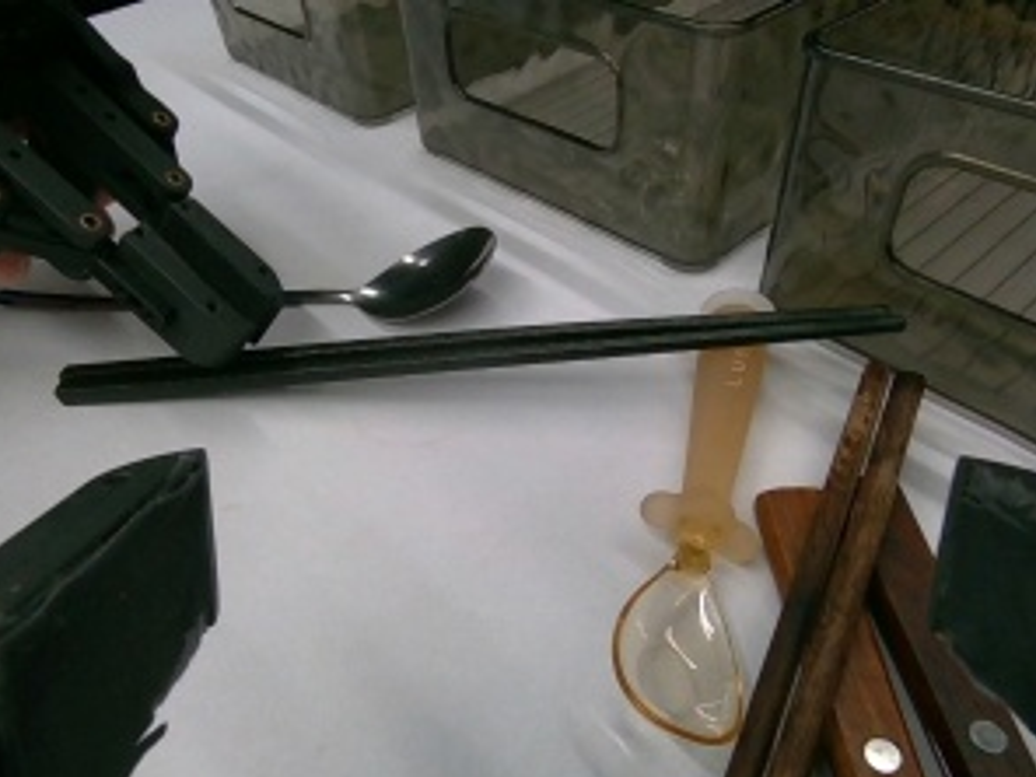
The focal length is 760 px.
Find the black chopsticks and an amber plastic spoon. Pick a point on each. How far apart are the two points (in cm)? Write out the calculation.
Black chopsticks: pixel (540, 344), depth ≈ 20.6 cm
Amber plastic spoon: pixel (705, 540), depth ≈ 16.8 cm
Difference across the image ≈ 5.8 cm
Depth difference = 20.6 − 16.8 = 3.8 cm
Total distance = √(difference across the image² + depth difference²) = √(5.8² + 3.8²) = 6.9 cm
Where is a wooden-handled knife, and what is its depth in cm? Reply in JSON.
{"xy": [876, 736], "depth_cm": 13.4}
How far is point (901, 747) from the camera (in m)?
0.133
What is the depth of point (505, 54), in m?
0.263
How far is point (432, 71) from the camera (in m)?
0.291
